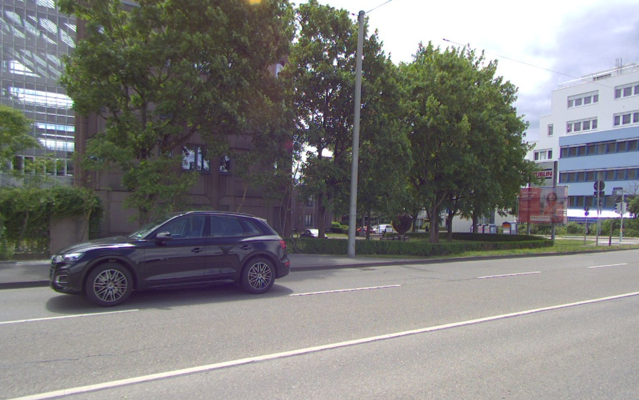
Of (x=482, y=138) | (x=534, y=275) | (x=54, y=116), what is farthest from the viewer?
(x=54, y=116)

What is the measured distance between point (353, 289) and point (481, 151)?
752 inches

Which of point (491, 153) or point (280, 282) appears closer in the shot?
point (280, 282)

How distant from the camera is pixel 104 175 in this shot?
915 inches

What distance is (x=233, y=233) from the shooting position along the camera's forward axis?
8.41 m

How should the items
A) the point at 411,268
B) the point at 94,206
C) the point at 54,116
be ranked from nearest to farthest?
the point at 411,268 < the point at 94,206 < the point at 54,116

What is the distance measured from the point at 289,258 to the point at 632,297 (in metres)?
6.80

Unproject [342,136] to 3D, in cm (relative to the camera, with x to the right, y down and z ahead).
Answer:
(113, -309, 2141)

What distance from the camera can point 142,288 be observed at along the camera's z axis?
24.2 feet

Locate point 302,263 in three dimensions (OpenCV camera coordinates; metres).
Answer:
(-0.38, 1.35, 9.17)

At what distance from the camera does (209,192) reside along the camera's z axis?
26292 mm

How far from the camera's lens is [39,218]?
45.4 ft

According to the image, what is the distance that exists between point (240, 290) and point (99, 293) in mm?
2694

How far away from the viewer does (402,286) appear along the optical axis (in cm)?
947

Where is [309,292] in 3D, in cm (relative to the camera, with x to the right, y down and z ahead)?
(-20, 180, 837)

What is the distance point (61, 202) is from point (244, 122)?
22.2 feet

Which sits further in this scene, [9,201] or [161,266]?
[9,201]

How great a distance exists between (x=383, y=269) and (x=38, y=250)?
457 inches

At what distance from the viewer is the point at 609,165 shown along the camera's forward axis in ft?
199

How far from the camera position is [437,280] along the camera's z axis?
33.6 feet

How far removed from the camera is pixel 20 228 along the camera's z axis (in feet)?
44.1

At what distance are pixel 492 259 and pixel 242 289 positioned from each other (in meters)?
10.9

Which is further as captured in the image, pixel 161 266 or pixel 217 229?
pixel 217 229
